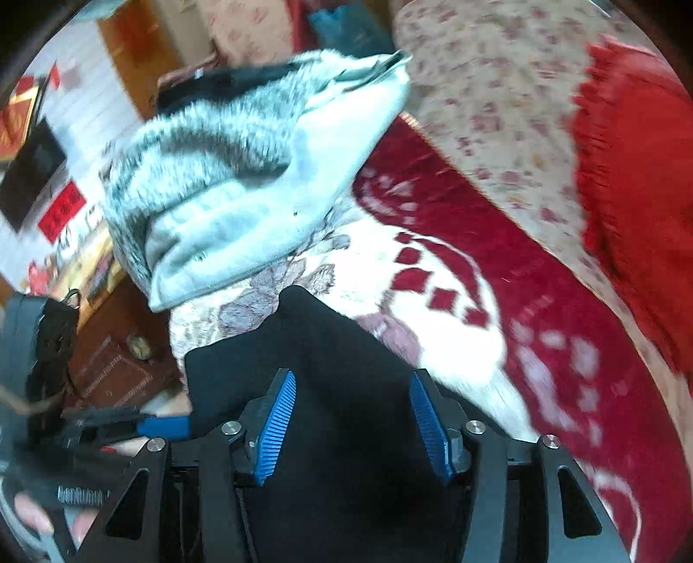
**Question:** How far away from the viewer does the spot at pixel [448, 206] sit?
**Answer:** 0.274 metres, roughly.

**Question:** What's the camera's distance to the spot at pixel [370, 432]?
**Answer:** Roughly 0.120 metres from the viewpoint.

**Question:** Checking: how far is the spot at pixel [430, 195] from my camera right now?
**Answer:** I'd estimate 0.290 metres.

**Question:** Find the real distance, not the image one, between the spot at pixel [430, 195] and the spot at pixel [143, 153].
**Answer:** That's roughly 0.372 metres.

